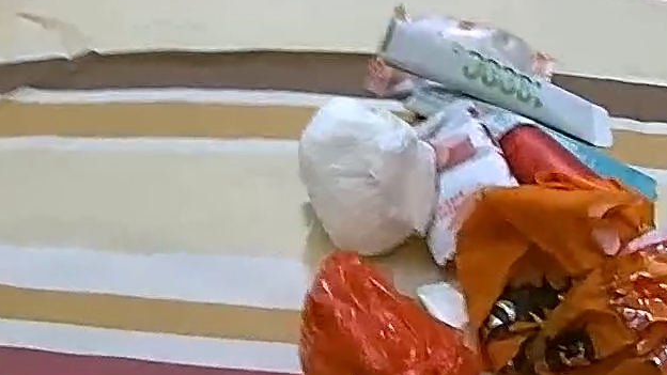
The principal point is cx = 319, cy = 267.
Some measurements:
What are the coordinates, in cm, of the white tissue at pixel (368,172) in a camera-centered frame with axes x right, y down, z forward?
(1.0, -2.6, 17.3)

